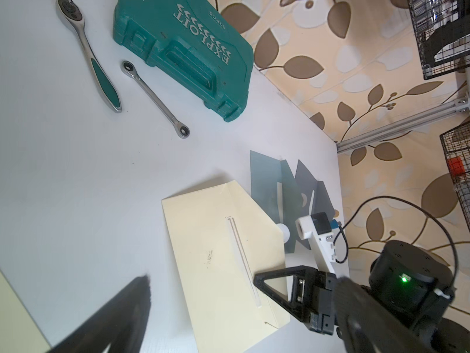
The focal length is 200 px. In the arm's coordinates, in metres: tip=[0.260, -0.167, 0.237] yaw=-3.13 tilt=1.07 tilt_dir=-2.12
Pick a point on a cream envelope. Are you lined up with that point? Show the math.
Cream envelope: at (226, 239)
Going straight down, the gripper lands at: (118, 269)
Offset right in the picture ~ 0.136 m
Offset up in the picture ~ 0.037 m
Picture right, in the arm's axes = (cos(yaw), sin(yaw)) = (cos(-3.13), sin(-3.13)) = (-1.000, -0.012)
Picture up, in the arm's axes = (-sin(yaw), cos(yaw)) = (0.012, -1.000)
Move = offset right * picture right + offset up * picture up = 0.136 * (-1.000, -0.012) + 0.037 * (0.012, -1.000) = (-0.136, -0.039) m
Target = tip + move = (0.260, -0.167) + (-0.136, -0.039) = (0.124, -0.206) m
Distance to move = sqrt((-0.136)**2 + (-0.039)**2) = 0.141 m
Lined up (within 0.02 m)? 0.141 >= 0.02, so no
